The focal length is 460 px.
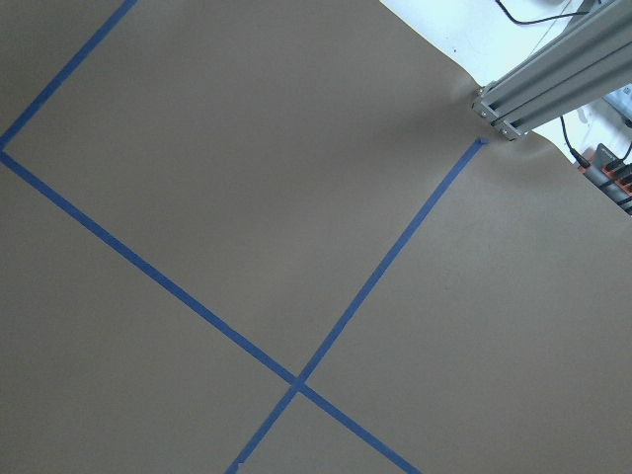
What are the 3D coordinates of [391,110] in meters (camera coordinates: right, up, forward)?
(0.086, 0.149, 0.528)

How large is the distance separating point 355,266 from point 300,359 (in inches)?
4.70

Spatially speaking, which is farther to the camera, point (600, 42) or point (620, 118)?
point (620, 118)

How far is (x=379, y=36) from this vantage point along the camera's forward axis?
529 mm

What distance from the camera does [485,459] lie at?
0.522 metres

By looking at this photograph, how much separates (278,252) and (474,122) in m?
0.273

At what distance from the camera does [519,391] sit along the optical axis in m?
0.531

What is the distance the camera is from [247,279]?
1.633ft

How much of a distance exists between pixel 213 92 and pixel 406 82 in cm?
21.9

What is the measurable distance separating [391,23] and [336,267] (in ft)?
0.950

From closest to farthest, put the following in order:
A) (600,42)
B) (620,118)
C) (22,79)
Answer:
(600,42), (22,79), (620,118)

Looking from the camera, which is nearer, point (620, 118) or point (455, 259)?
point (455, 259)

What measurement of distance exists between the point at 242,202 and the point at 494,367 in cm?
34.3

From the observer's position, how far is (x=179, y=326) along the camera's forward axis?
485mm

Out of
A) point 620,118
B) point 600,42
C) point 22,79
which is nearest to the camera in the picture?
point 600,42

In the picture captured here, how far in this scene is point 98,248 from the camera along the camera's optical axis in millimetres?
479

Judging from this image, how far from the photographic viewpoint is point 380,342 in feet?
1.684

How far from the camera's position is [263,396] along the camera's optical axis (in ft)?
1.617

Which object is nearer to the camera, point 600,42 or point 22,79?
point 600,42

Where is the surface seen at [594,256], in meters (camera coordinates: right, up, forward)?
(0.335, -0.020, 0.552)

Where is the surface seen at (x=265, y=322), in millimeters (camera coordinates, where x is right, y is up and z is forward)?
(-56, -90, 497)

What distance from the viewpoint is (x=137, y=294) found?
48.1 centimetres

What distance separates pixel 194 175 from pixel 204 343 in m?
0.180
